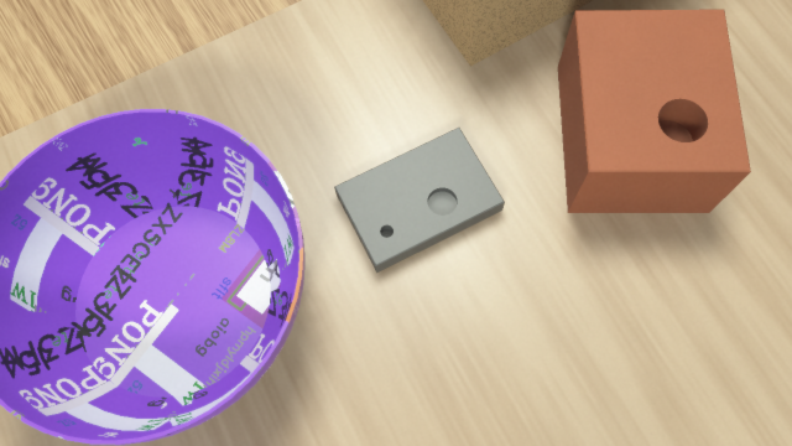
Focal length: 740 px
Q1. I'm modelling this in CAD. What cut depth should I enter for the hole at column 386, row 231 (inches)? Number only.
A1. 0.2

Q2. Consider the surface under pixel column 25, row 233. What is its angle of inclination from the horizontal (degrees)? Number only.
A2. 69

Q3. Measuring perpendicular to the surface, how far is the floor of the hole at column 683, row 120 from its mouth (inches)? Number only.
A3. 0.7

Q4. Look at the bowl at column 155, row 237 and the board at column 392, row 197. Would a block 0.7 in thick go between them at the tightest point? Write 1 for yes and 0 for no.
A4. 1

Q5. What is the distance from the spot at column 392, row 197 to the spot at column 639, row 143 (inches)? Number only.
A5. 3.9

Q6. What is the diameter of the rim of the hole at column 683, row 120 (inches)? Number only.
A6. 0.7

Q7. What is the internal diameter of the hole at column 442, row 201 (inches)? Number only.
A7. 0.5

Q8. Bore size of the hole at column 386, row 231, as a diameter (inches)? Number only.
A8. 0.2

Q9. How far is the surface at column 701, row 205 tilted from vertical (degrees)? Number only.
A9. 0

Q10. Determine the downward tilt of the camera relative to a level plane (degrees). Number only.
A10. 70

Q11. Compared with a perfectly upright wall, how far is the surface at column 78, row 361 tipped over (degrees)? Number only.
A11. 38

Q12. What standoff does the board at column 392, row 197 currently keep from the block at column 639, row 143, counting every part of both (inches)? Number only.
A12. 1.1

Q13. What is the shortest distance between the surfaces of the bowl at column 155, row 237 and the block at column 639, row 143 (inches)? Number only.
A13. 4.3

